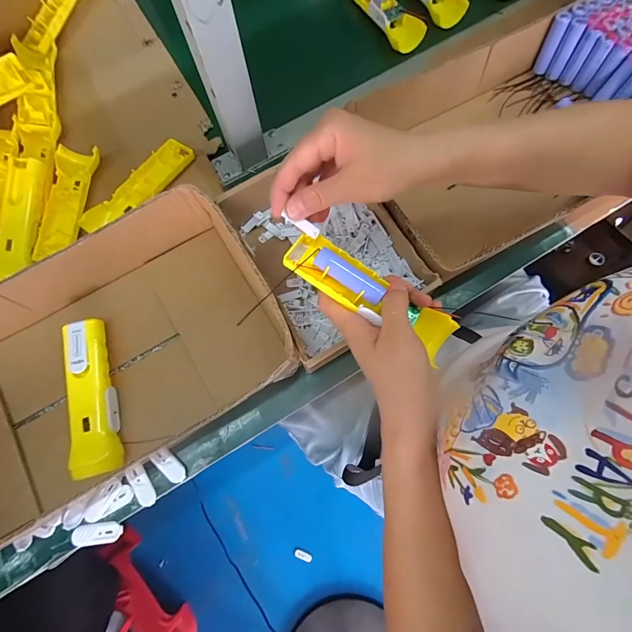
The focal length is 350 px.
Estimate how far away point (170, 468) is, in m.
0.383
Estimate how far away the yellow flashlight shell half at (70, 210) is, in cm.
45.0
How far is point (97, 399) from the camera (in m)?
0.359
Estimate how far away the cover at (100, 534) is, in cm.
37.3
